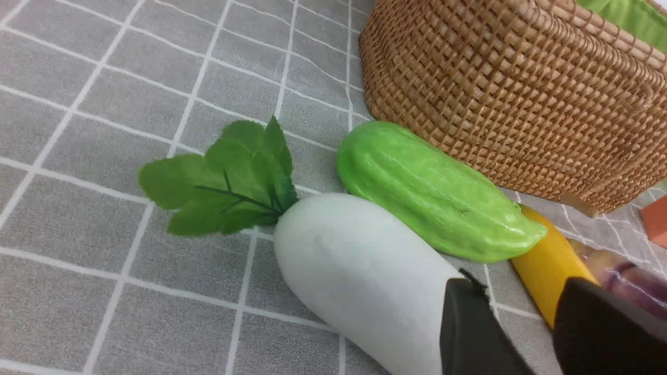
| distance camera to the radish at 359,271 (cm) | 19.1 |
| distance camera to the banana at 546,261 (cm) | 29.9 |
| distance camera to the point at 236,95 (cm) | 29.5 |
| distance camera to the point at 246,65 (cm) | 31.9 |
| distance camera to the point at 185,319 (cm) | 19.2 |
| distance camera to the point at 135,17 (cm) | 29.6 |
